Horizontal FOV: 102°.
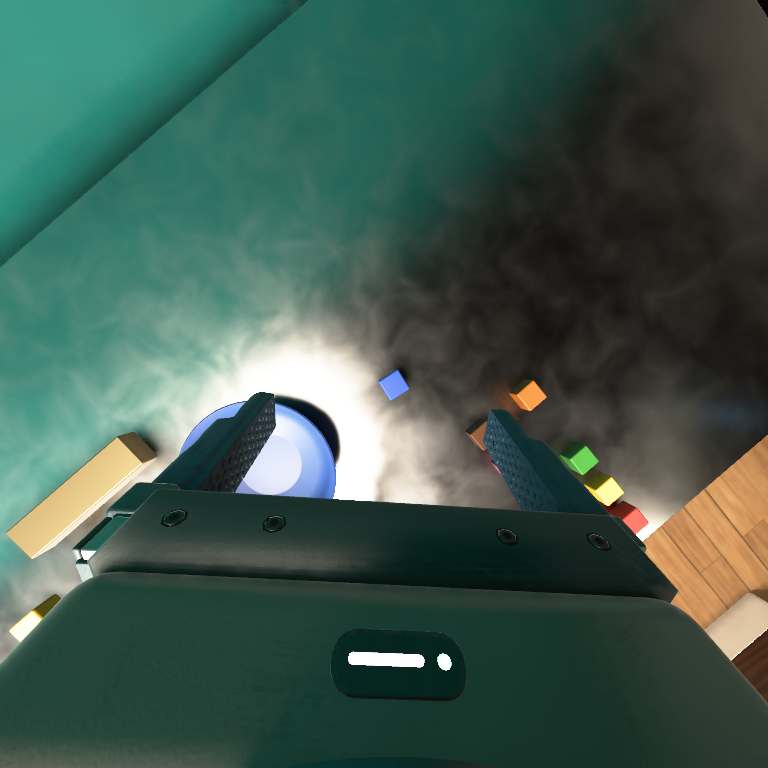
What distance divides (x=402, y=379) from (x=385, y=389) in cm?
2.2

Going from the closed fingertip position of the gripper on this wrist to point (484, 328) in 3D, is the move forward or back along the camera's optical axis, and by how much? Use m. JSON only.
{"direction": "forward", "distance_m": 0.203}

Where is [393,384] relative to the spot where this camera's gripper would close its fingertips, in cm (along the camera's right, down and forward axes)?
(1.2, -1.7, 17.9)

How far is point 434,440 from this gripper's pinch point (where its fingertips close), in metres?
0.223

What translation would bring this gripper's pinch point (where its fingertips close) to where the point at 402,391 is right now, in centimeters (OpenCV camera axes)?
(2.2, -0.9, 18.0)

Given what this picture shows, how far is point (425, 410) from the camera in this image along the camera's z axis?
14.50 inches

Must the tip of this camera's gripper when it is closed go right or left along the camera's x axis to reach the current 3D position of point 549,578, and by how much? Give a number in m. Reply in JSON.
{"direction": "right", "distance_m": 0.033}

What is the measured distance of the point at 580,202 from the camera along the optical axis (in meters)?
0.362

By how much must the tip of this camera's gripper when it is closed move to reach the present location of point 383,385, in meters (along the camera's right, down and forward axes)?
(0.000, -0.016, 0.179)

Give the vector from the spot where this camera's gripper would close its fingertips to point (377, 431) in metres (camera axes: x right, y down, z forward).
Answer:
(-0.007, 0.039, 0.204)

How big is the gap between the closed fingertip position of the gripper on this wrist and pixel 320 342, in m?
0.218

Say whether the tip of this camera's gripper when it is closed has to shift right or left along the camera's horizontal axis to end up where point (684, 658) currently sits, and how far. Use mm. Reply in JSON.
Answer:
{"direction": "right", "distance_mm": 47}

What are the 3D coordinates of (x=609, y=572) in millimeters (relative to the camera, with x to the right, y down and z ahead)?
(45, 38, 62)

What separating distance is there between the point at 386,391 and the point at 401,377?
0.075ft

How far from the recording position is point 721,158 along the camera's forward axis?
1.204ft

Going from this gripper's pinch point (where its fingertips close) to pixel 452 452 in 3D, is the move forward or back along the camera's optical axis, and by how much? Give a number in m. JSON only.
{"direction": "forward", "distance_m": 0.210}

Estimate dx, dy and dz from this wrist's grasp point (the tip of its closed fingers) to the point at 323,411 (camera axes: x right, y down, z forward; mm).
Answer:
(-70, 14, 200)

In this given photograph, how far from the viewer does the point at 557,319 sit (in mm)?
369

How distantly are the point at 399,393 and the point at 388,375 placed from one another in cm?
2.3

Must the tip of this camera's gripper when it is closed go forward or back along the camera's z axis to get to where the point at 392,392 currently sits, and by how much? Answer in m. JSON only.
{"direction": "forward", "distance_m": 0.180}
